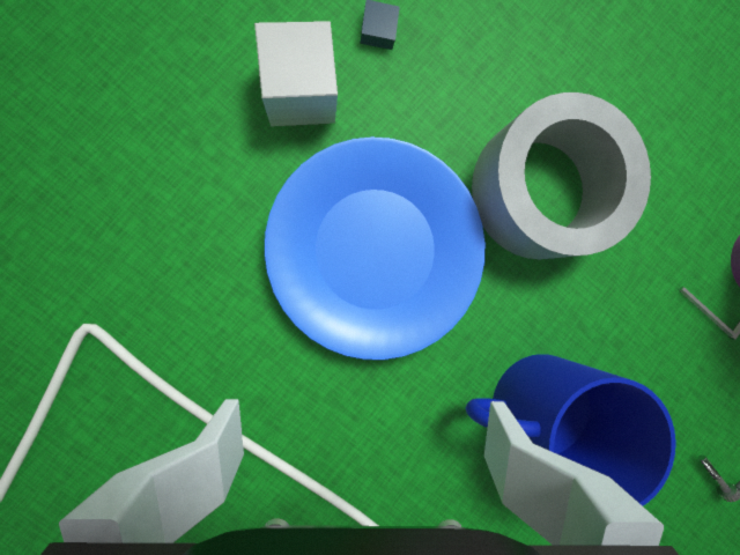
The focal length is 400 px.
Tell me the distance from the viewpoint to the plate at column 375, row 248.
(1) 0.306 metres (2) 0.066 metres (3) 0.658 metres (4) 0.142 metres
1

Tell me the distance from the viewpoint to the mug at column 593, row 422.
(1) 0.689 metres (2) 1.013 metres (3) 0.318 metres (4) 0.468 metres
3

Tell me the distance from the viewpoint to the spot at pixel column 133, row 139.
(1) 0.289 metres (2) 0.964 metres (3) 0.432 metres (4) 0.645 metres
1

Tell me the distance from the viewpoint to the bolt at column 723, row 486.
(1) 0.333 metres (2) 0.116 metres (3) 0.196 metres (4) 0.566 metres
1

